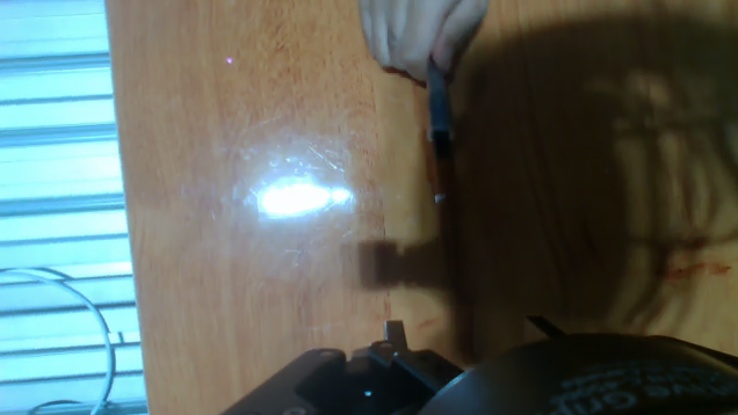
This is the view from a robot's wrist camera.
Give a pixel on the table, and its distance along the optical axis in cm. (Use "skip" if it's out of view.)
[230, 288], 34.8 cm
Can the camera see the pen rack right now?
Nope.
